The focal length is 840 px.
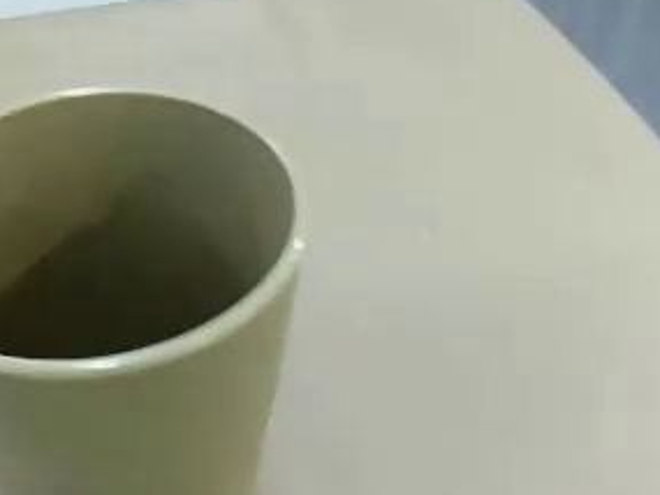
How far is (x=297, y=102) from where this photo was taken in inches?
18.65

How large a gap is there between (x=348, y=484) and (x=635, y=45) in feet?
8.288

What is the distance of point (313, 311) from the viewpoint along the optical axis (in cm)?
35.6

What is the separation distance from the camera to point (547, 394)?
0.335 meters

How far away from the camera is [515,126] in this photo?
47.9 centimetres

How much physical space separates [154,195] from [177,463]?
72mm

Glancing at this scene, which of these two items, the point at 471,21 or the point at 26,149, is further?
the point at 471,21

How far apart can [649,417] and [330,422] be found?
13.5cm

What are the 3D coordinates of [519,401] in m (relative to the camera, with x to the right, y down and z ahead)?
(0.078, 0.060, 0.331)

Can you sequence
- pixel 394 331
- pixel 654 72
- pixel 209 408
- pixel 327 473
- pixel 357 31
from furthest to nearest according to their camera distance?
pixel 654 72 > pixel 357 31 > pixel 394 331 > pixel 327 473 > pixel 209 408

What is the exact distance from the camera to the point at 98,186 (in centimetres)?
20.2

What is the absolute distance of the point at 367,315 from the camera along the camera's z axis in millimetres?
357

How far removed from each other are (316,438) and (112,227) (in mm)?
134

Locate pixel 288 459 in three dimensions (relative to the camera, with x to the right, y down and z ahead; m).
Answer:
(-0.014, 0.077, 0.300)

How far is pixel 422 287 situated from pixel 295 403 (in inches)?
3.44

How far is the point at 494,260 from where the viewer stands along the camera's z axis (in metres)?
0.391

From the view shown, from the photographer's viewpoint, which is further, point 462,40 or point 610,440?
point 462,40

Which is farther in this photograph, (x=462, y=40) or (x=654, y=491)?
(x=462, y=40)

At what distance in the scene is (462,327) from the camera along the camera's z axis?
1.174ft

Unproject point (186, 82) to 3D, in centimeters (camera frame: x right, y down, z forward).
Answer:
(-8.2, -9.8, 48.2)

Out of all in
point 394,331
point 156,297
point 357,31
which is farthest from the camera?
point 357,31

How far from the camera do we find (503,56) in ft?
1.775

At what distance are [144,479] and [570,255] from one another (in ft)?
0.938
